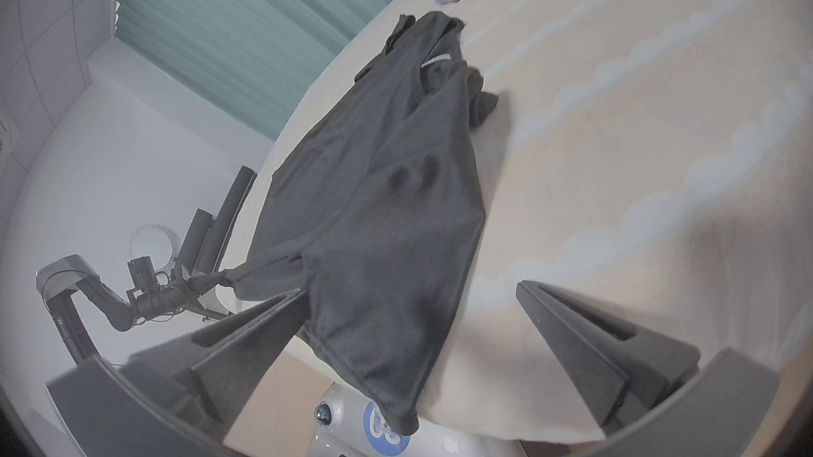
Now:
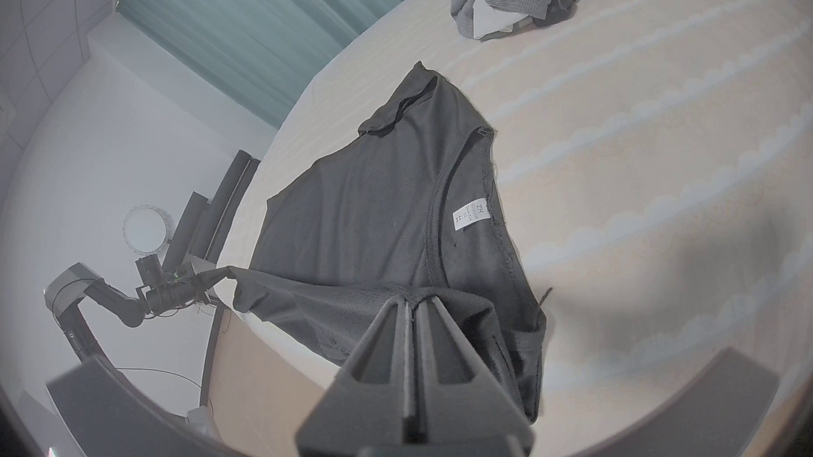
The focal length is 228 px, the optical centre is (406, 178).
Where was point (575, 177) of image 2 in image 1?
[550, 55]
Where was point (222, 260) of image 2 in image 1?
[221, 267]
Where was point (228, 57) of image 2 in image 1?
[226, 75]
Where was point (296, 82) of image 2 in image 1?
[294, 95]
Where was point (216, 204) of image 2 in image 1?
[221, 221]
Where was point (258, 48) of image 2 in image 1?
[254, 64]
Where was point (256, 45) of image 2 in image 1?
[253, 61]
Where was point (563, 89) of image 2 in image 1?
[528, 5]
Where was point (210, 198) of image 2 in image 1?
[215, 214]
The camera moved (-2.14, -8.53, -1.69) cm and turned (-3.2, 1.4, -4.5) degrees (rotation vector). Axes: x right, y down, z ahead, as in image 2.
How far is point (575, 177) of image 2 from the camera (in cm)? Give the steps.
In image 1: (550, 55)
Lens distortion: too large to triangulate
Depth ≈ 14.7 cm
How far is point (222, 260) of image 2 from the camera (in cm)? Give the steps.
In image 1: (221, 267)
Lens distortion: too large to triangulate
Depth ≈ 73.6 cm
